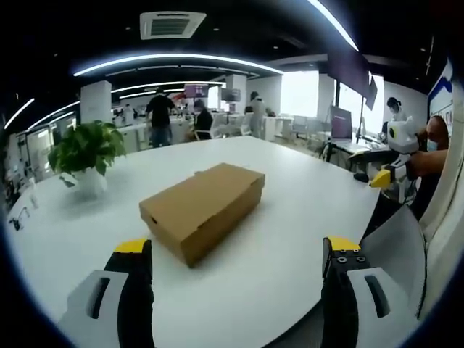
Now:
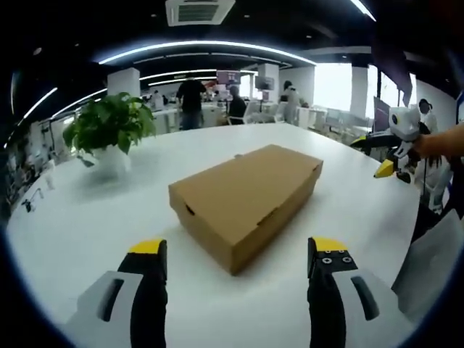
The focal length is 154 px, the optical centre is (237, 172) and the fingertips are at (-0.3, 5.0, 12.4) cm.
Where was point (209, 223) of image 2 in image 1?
[166, 228]
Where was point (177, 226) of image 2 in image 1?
[148, 234]
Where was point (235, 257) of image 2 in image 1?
[186, 252]
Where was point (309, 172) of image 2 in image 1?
[247, 187]
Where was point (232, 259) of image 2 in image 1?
[183, 252]
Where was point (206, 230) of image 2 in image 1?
[165, 234]
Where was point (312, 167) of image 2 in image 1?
[251, 181]
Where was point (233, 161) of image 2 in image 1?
[192, 178]
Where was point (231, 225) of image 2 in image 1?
[181, 228]
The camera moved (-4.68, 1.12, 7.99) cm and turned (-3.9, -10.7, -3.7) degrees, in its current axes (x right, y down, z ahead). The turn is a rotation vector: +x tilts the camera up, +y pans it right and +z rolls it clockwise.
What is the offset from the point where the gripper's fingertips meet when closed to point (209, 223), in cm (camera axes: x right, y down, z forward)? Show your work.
Same point in image 1: (166, 228)
Lens distortion: too large to triangulate
Depth ~ 16.7 cm
Right of the camera ~ -3.3 cm
Down from the camera ~ 5.8 cm
From the fingertips = (right, down, depth) - fingertips = (-3.3, 5.8, 16.7) - (-0.3, 5.0, 12.4) = (-3.0, 0.8, 4.3) cm
Between the fingers? no
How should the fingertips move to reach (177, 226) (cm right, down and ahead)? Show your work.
Same point in image 1: (148, 234)
Lens distortion: too large to triangulate
Depth ~ 27.1 cm
Right of the camera ~ -11.9 cm
Down from the camera ~ 10.6 cm
From the fingertips = (right, down, depth) - fingertips = (-11.9, 10.6, 27.1) - (-0.3, 5.0, 12.4) = (-11.6, 5.6, 14.7) cm
Between the fingers? no
